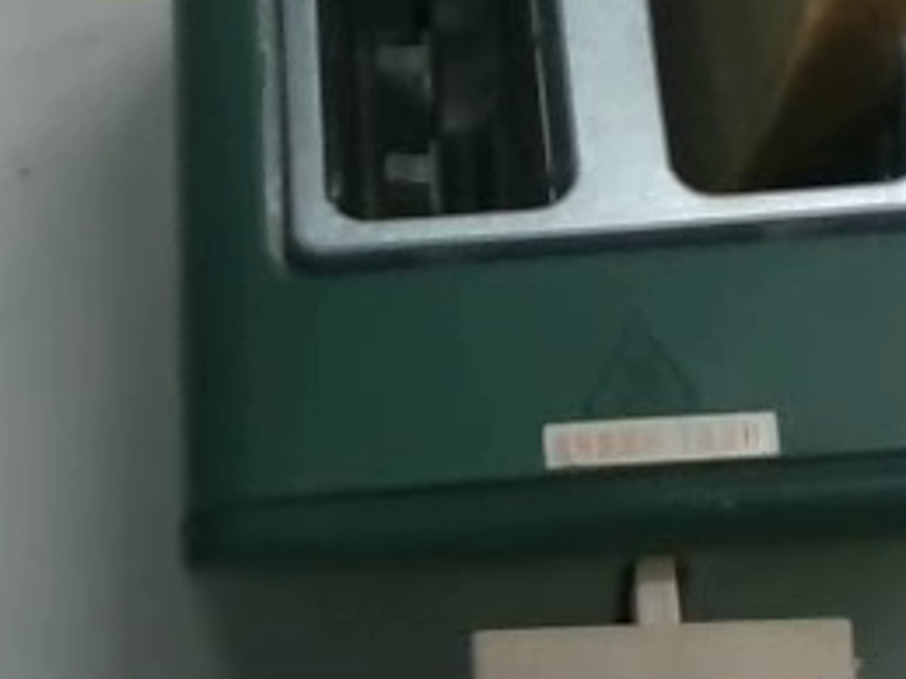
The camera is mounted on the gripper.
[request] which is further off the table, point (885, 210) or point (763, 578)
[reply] Point (885, 210)
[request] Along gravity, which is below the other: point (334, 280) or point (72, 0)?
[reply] Point (72, 0)
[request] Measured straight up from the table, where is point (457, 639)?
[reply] 12.2 cm
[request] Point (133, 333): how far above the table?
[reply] 0.0 cm
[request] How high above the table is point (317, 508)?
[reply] 15.9 cm
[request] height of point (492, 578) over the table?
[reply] 14.7 cm
